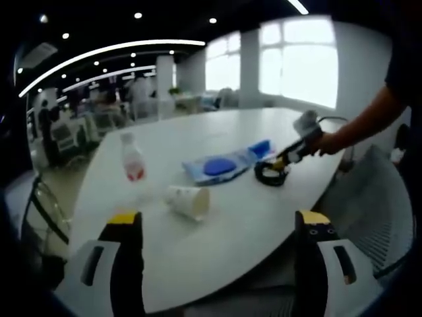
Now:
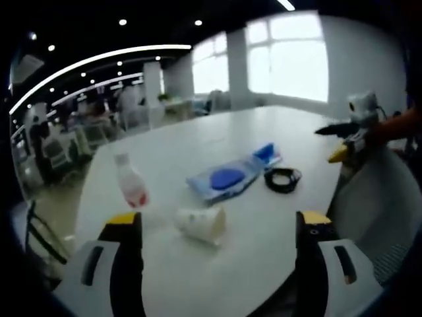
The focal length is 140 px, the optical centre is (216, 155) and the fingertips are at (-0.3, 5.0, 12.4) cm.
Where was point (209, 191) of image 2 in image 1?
[201, 175]
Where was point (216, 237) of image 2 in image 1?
[199, 214]
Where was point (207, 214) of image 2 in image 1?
[191, 190]
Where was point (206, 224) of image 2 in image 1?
[189, 199]
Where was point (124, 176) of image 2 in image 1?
[127, 153]
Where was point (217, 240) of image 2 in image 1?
[199, 216]
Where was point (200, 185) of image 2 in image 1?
[193, 170]
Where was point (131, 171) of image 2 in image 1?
[135, 150]
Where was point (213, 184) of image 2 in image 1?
[206, 170]
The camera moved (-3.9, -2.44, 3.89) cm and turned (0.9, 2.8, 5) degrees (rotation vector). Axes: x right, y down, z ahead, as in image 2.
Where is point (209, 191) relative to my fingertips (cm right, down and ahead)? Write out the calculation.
Match in image 1: (201, 175)
Lens distortion: small
With the camera's turn undone = (201, 175) rotated by (-0.9, -2.8, -5) degrees = (196, 179)
Parallax in x = 196 - 209 = -13 px
Pixels from centre = 196 - 216 = -20 px
Depth = (focal length · move right - pixels from centre · move ahead) / parallax = (140 · (-3.9) - (-20) · 3.89) / (-13) = (-546 - (-77.8)) / (-13) = -468.2 / (-13) = 36.0 cm
Right of the camera ≈ -1.9 cm
Down from the camera ≈ 9.4 cm
From the fingertips = (right, down, depth) - fingertips = (-1.9, 9.4, 36.0) - (-0.3, 5.0, 12.4) = (-1.6, 4.4, 23.6) cm
Between the fingers? no
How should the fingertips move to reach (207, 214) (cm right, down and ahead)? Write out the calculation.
Match in image 1: (191, 190)
Lens distortion: too large to triangulate
Depth ≈ 22.5 cm
Right of the camera ≈ -1.6 cm
Down from the camera ≈ 10.2 cm
From the fingertips = (right, down, depth) - fingertips = (-1.6, 10.2, 22.5) - (-0.3, 5.0, 12.4) = (-1.3, 5.2, 10.1) cm
Between the fingers? no
